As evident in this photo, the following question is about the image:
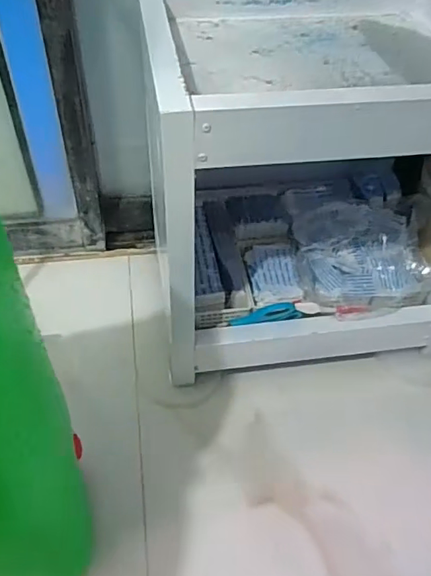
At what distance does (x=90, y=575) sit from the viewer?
0.488 m

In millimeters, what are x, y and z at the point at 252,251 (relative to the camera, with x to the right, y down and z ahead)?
(48, -45, 670)

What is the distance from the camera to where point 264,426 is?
610mm

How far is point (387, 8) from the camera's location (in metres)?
0.620

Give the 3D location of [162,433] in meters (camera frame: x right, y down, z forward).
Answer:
(-0.062, 0.172, 0.593)

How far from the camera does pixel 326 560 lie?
0.511 meters

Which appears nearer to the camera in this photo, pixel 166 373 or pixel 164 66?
pixel 164 66

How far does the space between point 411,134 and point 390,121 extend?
2.1 centimetres

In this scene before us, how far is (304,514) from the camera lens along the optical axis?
54.1 centimetres

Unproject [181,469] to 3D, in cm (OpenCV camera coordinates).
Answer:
(-3.9, 20.4, 56.7)

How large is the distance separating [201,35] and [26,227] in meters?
0.381

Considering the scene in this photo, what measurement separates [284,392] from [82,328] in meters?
0.298

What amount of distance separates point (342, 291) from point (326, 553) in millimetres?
289

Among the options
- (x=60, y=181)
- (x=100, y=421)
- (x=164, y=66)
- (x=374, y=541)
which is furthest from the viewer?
(x=60, y=181)

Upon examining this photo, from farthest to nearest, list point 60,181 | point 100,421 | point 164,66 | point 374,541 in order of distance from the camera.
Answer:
point 60,181
point 100,421
point 374,541
point 164,66

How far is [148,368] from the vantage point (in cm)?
65.3

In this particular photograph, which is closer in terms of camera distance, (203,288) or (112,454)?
(112,454)

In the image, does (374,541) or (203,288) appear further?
(203,288)

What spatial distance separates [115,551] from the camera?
1.654ft

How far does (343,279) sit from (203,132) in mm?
299

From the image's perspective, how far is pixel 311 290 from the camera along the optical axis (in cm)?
62.4

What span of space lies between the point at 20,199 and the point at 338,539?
0.598 metres

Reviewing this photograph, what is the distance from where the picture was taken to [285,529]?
20.93 inches
